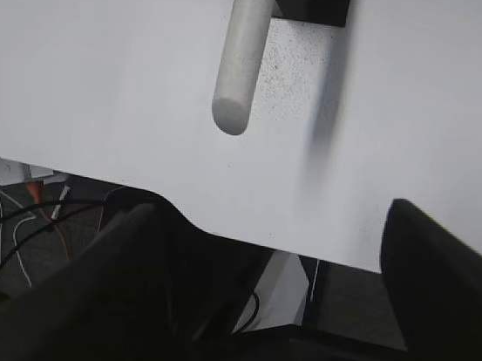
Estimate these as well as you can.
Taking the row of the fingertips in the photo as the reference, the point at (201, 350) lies below it.
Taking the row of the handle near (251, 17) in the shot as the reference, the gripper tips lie below it.
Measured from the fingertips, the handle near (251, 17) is 12 centimeters away.
